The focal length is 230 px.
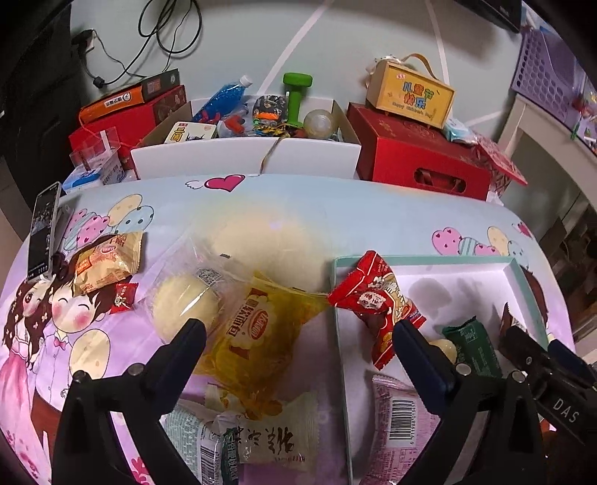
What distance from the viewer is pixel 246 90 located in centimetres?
48.9

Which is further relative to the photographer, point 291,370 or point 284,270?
point 284,270

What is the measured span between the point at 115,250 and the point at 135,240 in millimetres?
33

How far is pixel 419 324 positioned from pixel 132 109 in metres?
0.637

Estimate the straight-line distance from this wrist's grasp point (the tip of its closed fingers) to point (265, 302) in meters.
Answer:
0.033

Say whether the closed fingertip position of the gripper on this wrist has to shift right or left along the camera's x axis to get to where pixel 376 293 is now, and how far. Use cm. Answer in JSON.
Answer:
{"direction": "right", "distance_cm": 5.8}

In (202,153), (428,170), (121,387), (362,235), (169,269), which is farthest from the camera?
(428,170)

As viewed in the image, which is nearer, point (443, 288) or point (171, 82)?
point (443, 288)

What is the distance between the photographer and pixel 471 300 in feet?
0.692

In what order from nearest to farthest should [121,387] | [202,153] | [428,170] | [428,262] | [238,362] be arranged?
[121,387], [238,362], [428,262], [202,153], [428,170]

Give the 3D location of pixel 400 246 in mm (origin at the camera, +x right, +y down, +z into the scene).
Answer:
(123, -12, 255)

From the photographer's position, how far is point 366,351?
0.585 feet

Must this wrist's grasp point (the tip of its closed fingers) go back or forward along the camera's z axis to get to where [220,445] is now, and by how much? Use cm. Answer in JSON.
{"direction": "back", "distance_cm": 3.3}

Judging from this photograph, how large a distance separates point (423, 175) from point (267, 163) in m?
0.302

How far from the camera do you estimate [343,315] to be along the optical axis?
198 millimetres

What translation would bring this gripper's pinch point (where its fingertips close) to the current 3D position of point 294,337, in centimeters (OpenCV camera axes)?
(-0.2, 2.7, 3.8)

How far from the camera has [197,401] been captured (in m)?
0.142

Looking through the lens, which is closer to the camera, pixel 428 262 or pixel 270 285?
pixel 270 285

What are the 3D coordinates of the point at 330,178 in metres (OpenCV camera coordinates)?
(0.049, -0.117, 0.328)

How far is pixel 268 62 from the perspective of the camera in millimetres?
427

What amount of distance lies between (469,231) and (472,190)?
0.210 metres

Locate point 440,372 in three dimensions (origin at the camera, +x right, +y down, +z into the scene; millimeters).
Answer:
(51, 41, 62)

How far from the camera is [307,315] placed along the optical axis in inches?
6.92

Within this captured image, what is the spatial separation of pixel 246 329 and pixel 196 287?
1.88 inches

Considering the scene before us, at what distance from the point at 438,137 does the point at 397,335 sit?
1.823 ft

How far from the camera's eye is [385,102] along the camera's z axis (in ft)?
1.397

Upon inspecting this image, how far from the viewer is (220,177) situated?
31.1 cm
